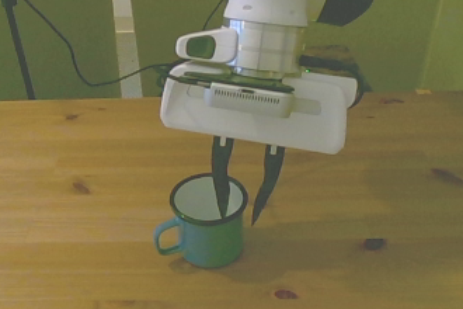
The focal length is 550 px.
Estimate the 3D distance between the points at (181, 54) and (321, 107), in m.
0.154
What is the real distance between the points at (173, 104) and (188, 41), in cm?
7.3
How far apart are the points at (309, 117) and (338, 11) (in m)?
0.136
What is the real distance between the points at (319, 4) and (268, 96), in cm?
12.7
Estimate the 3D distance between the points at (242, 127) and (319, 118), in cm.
8.0
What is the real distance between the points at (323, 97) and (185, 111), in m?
0.145
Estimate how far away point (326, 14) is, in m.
0.618
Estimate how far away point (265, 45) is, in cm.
53.1
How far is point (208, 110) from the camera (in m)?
0.585
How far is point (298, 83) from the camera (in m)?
0.556
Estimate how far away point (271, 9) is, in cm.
52.4
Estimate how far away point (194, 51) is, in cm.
56.0
